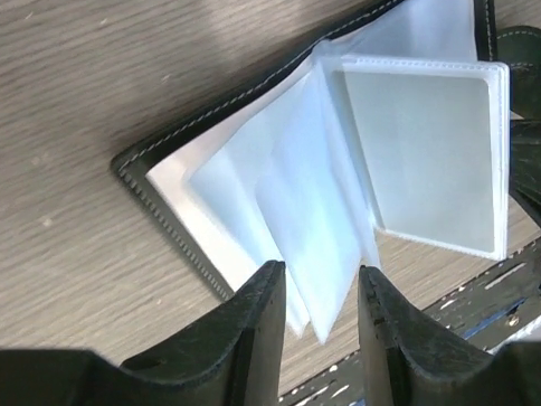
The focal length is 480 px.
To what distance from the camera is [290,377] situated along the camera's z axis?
279 mm

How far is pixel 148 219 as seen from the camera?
0.182 metres

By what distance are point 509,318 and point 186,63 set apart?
0.323 metres

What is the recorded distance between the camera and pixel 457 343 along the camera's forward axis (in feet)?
0.261

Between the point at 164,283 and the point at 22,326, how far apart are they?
5.1 cm

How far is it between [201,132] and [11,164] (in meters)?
0.056

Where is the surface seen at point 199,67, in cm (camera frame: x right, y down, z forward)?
(-2.2, -4.3, 15.9)

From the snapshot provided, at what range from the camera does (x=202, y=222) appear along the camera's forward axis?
0.183 meters

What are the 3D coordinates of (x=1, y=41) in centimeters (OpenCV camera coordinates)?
(-6.9, -4.2, 13.5)

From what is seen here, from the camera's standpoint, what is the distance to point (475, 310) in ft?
1.094

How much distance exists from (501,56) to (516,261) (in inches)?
6.95

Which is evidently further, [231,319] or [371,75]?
[371,75]

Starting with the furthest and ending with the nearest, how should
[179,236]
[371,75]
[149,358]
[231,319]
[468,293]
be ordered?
[468,293] > [179,236] > [371,75] > [231,319] > [149,358]

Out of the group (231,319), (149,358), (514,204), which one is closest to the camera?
(149,358)

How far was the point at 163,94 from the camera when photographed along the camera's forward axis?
0.522 feet

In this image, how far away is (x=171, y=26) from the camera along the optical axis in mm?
149

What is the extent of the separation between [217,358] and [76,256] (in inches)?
4.65

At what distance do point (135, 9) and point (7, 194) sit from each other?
0.068m

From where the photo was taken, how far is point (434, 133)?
0.159m

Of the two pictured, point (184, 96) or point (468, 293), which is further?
point (468, 293)

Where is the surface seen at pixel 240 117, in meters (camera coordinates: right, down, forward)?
(-0.009, -0.029, 0.166)

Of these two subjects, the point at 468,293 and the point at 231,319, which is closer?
the point at 231,319

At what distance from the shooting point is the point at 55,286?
18.1cm
